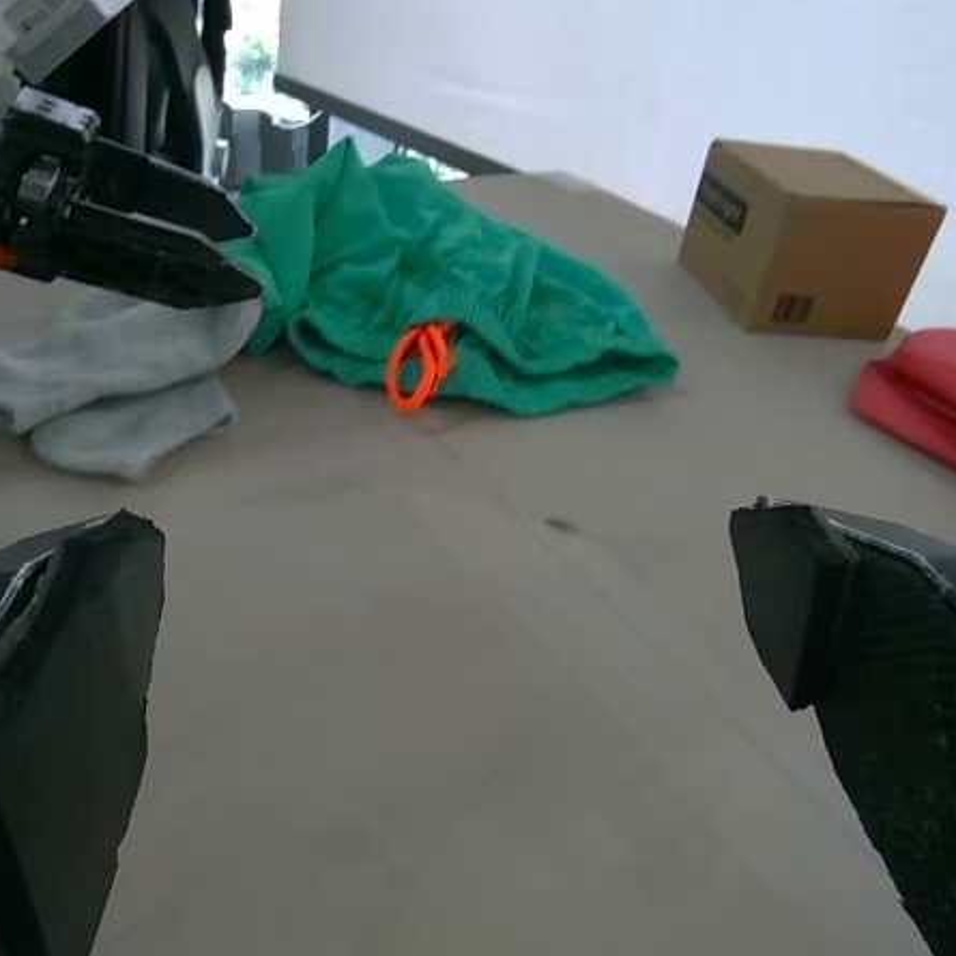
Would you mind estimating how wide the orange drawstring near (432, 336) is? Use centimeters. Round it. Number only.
3
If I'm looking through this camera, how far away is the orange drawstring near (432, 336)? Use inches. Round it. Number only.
17
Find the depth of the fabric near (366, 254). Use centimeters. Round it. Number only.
48
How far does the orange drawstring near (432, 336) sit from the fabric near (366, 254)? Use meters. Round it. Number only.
0.09
